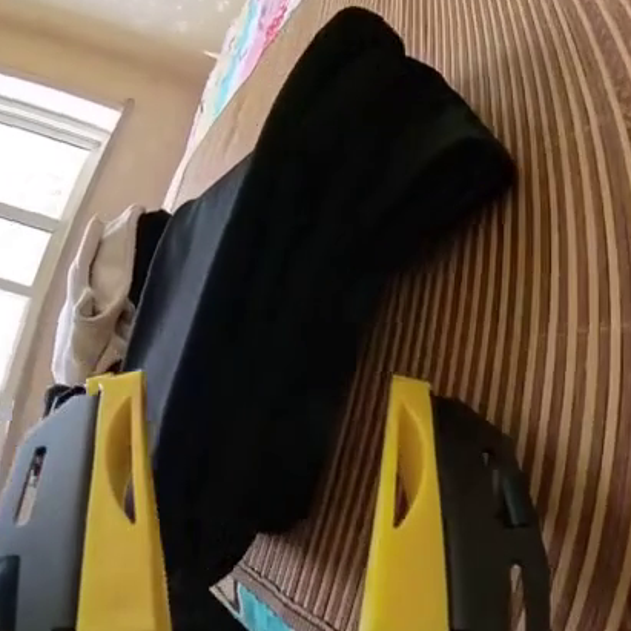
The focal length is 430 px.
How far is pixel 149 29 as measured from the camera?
177.5 centimetres

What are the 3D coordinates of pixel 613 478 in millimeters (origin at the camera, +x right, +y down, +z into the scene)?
(97, 46, 113)

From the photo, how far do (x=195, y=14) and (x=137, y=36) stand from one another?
0.361m

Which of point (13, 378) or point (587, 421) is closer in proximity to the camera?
point (587, 421)

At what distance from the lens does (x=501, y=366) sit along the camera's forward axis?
0.167m

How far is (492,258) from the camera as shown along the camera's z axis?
19.0 centimetres

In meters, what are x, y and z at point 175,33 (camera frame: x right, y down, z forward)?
(-0.616, -1.393, 1.791)

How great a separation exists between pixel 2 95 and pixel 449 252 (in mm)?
2630

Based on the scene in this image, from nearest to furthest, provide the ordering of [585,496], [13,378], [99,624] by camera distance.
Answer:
1. [99,624]
2. [585,496]
3. [13,378]

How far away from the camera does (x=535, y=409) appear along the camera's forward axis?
147mm

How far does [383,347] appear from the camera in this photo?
232mm

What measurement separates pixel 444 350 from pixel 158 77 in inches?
95.21

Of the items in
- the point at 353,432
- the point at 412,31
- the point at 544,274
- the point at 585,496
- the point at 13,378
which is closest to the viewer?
the point at 585,496

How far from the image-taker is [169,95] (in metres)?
2.063

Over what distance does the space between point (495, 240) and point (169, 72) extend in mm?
2418

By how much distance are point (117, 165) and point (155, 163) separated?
19.1cm

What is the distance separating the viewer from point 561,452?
0.433 feet

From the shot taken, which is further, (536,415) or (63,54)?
(63,54)

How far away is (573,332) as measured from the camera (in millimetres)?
145

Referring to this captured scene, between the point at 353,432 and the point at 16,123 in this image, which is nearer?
the point at 353,432

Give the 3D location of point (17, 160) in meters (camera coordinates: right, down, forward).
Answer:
(-1.530, -0.892, 1.871)

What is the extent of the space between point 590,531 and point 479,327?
96 mm

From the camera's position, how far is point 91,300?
0.641 metres
